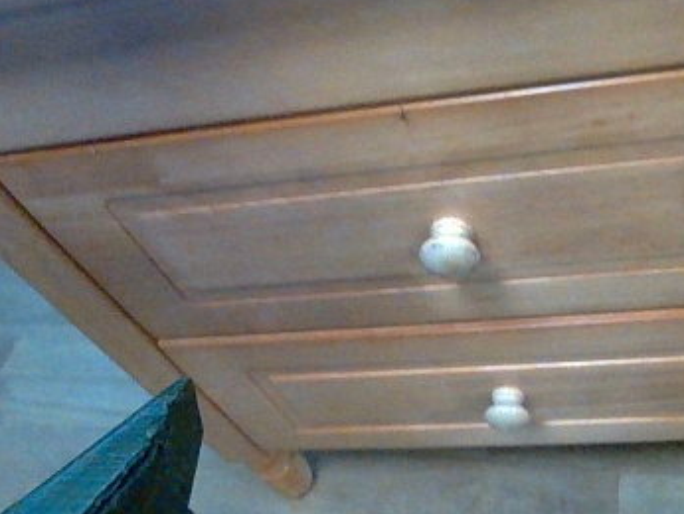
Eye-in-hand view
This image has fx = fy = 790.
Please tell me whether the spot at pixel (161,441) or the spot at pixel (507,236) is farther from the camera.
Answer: the spot at pixel (507,236)
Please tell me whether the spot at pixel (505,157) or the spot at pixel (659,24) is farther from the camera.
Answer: the spot at pixel (505,157)
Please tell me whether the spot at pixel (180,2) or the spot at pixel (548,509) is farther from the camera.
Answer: the spot at pixel (548,509)
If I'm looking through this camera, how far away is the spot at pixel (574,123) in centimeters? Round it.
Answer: around 27 centimeters
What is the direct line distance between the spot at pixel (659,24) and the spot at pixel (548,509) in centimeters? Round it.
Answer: around 43 centimeters
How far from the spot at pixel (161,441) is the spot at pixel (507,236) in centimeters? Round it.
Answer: around 25 centimeters
